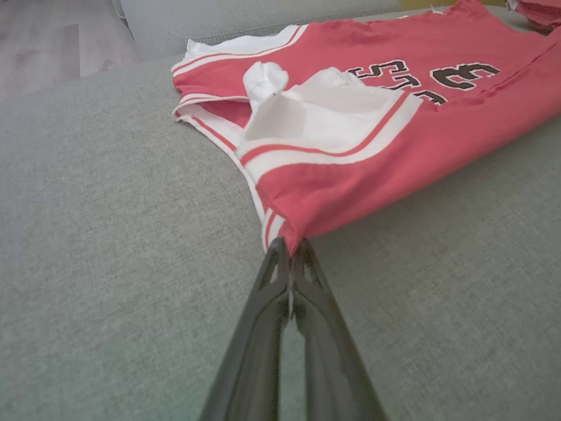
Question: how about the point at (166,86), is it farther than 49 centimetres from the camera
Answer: nope

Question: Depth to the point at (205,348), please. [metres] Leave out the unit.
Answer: 0.119

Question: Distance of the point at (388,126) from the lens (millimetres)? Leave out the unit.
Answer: 165

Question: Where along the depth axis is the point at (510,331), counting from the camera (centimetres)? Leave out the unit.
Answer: 12.5

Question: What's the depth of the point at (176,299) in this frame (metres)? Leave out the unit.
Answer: 0.131

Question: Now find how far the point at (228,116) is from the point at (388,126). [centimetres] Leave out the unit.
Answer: 11.5

